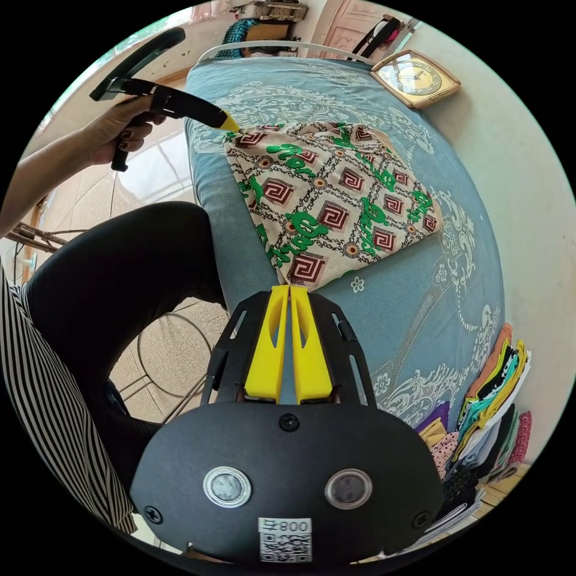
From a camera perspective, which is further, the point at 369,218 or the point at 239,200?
the point at 369,218

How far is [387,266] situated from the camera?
269 millimetres

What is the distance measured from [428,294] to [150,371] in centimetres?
134.0

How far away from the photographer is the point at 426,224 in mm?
269

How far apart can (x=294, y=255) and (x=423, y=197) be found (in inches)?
13.72

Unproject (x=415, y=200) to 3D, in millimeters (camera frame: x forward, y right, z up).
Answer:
(276, 278, 207)

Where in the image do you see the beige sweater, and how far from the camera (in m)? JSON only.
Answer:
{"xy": [333, 201], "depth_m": 0.248}

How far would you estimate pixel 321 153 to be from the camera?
0.817ft

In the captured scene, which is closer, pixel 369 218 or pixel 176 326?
pixel 369 218

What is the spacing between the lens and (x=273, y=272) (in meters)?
0.23

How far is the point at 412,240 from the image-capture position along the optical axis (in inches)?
10.54

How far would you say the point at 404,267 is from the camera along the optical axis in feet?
0.91

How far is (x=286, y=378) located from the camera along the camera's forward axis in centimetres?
22.4

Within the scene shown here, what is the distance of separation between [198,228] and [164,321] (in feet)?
2.76

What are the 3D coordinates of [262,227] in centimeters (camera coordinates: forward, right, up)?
(22.4, -3.9, 9.3)

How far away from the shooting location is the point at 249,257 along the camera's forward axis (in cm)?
22.7

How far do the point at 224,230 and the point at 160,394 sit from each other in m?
1.15
